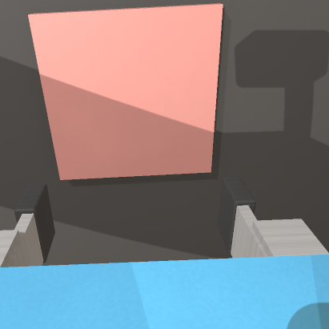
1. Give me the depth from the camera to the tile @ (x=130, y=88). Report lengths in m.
0.178 m
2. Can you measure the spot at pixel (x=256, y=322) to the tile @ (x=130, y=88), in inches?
5.8 in
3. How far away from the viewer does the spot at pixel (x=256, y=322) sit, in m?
0.051 m
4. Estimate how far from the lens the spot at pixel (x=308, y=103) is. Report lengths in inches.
7.9 in
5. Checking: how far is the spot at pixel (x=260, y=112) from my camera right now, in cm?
20.1 cm
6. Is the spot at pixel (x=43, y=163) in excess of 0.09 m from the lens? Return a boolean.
true
